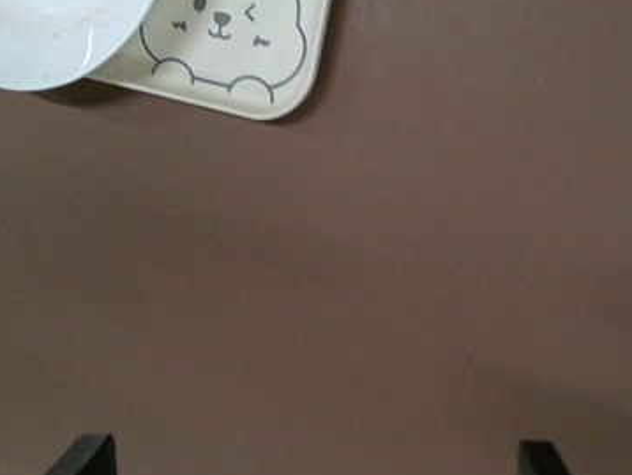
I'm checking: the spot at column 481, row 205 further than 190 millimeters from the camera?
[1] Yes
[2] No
1
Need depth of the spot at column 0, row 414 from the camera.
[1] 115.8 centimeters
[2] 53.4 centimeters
2
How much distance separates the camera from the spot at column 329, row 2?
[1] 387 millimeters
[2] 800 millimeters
1
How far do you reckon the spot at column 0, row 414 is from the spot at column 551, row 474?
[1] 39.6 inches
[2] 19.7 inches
2
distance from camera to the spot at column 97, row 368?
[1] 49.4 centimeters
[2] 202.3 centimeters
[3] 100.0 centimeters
1
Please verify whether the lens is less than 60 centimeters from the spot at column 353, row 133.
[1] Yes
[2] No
1
